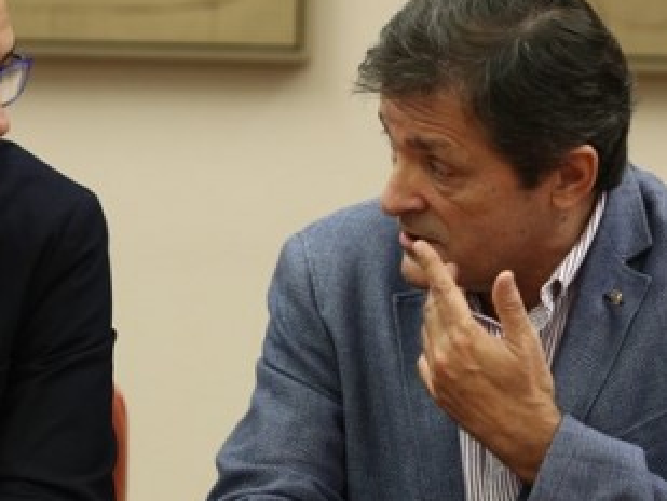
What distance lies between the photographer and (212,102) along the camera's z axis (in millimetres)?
7733

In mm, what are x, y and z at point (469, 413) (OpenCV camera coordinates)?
(158, 190, 5046)

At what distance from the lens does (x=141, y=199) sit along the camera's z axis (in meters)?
7.82

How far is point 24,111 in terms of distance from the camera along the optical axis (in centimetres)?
777

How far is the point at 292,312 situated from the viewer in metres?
5.53

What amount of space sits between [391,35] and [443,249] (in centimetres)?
28

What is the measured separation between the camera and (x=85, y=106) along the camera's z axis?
7771 millimetres

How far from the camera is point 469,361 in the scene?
5027 millimetres

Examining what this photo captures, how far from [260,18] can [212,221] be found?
43 centimetres

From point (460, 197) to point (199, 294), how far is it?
2.65 meters

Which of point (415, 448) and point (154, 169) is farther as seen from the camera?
point (154, 169)

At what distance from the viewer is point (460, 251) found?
17.3ft

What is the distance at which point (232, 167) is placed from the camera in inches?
306

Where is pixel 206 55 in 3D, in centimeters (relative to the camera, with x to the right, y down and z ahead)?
(-22, -34, 760)

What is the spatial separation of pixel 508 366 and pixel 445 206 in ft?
1.02

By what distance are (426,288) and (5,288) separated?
0.64m

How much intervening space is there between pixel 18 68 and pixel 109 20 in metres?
2.10

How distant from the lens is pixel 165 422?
7907mm

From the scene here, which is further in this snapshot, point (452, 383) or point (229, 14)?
point (229, 14)

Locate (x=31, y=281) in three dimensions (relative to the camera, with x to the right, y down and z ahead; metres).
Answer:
(-0.39, 0.04, 5.64)

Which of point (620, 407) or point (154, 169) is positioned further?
point (154, 169)
